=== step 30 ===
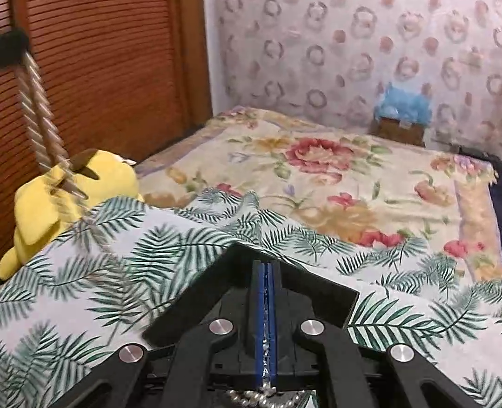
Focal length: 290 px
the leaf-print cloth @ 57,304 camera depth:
0.279 m
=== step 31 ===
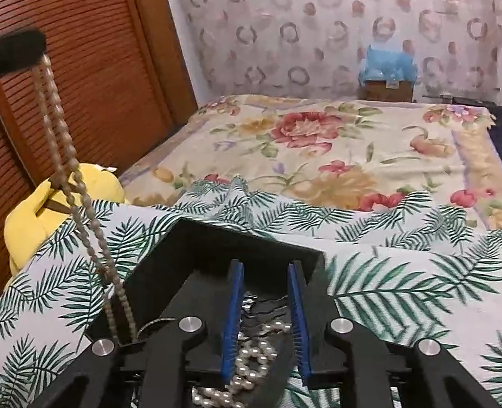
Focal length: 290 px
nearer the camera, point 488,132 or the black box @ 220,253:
the black box @ 220,253
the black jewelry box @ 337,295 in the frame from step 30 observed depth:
0.220 m
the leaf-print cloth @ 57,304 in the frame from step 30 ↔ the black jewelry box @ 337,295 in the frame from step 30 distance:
0.319 m
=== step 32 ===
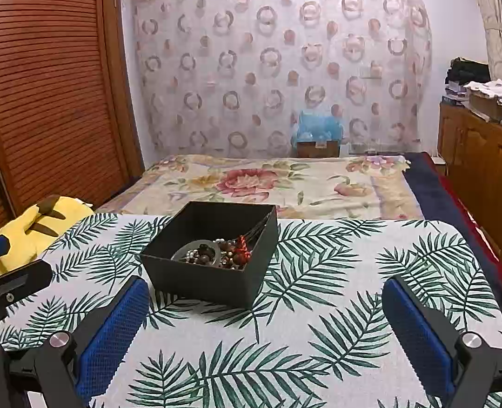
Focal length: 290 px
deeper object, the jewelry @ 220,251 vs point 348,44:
point 348,44
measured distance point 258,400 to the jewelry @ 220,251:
0.180 m
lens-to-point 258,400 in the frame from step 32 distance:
0.195 m
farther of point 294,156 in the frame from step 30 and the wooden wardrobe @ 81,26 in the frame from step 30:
point 294,156 in the frame from step 30
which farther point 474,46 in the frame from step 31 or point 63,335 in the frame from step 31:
point 474,46 in the frame from step 31
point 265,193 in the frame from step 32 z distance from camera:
1.192 m
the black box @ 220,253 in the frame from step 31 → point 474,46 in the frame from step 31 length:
1.966 m
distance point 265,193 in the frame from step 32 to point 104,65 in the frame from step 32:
1.018 m
